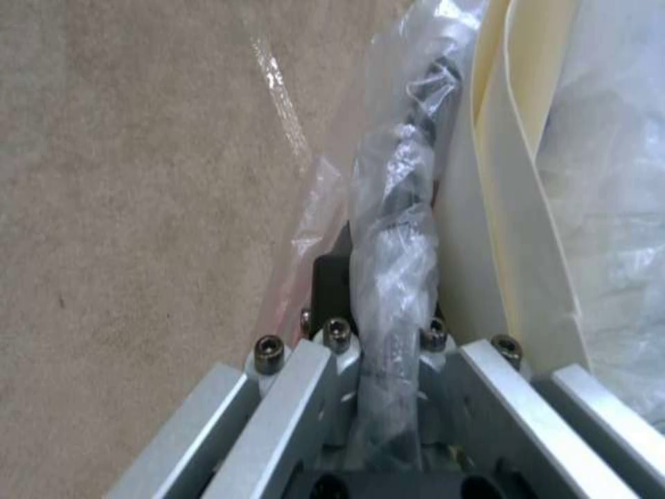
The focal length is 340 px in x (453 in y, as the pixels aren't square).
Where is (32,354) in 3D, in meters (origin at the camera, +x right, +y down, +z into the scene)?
(-0.354, 0.095, 0.391)

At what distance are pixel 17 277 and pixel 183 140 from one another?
26.2cm

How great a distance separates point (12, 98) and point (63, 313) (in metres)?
0.243

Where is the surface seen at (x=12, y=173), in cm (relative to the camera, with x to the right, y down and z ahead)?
(-41.8, -7.2, 43.4)

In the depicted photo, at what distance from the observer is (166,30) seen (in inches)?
23.92

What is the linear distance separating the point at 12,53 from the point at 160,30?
210 mm

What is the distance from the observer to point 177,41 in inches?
24.16

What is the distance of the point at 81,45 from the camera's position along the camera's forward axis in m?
0.525

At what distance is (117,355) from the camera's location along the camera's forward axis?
0.431 metres

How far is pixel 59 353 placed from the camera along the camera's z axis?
0.404 metres

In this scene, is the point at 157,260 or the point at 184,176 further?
the point at 184,176

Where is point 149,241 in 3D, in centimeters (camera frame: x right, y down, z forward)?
(-26.8, -0.6, 49.0)

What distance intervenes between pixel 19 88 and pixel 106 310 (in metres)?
0.270

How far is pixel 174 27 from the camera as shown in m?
0.619

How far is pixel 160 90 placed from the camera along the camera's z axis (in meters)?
0.569

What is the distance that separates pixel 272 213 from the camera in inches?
23.75

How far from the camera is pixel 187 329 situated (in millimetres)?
481

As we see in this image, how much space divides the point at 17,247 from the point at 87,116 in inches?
6.74

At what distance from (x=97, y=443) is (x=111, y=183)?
26.6cm

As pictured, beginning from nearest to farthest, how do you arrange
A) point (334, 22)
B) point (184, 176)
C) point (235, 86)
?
1. point (184, 176)
2. point (235, 86)
3. point (334, 22)

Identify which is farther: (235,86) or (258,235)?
(235,86)

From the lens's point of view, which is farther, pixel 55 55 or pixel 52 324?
pixel 55 55

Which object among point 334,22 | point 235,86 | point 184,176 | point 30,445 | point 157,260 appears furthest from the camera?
point 334,22
